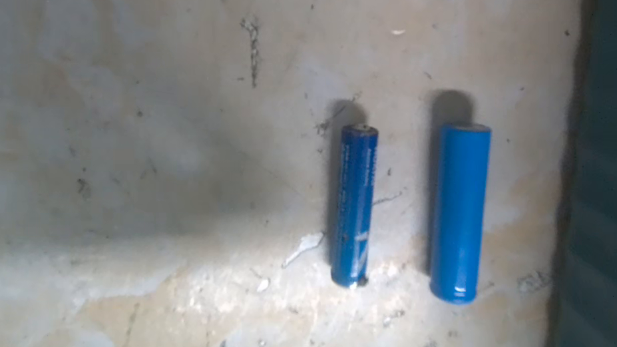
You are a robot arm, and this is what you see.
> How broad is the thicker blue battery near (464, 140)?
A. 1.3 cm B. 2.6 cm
A. 1.3 cm
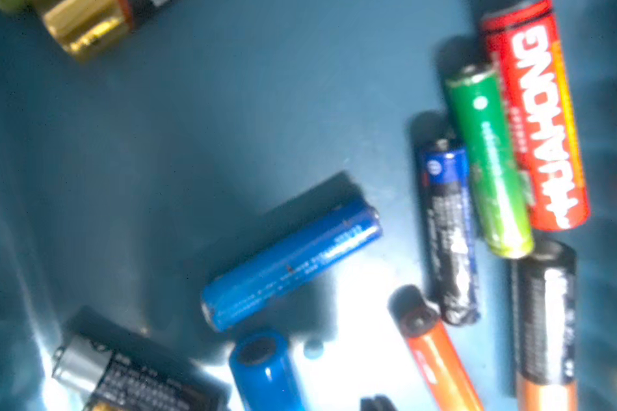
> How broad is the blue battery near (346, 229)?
1.0 cm.
